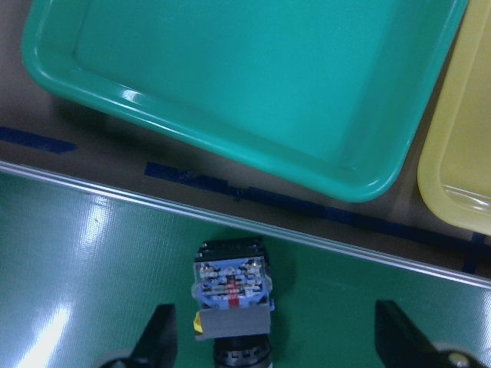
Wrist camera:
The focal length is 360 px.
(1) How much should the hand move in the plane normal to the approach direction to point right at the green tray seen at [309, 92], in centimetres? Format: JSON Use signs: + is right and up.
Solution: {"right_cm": 3.1, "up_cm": 11.0}
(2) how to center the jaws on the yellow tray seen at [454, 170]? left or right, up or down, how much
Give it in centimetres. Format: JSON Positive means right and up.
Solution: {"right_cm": 13.5, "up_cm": 5.7}
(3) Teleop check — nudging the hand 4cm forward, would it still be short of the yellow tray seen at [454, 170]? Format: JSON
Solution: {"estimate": true}
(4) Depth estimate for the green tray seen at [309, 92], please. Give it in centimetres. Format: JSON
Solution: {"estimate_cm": 24.5}
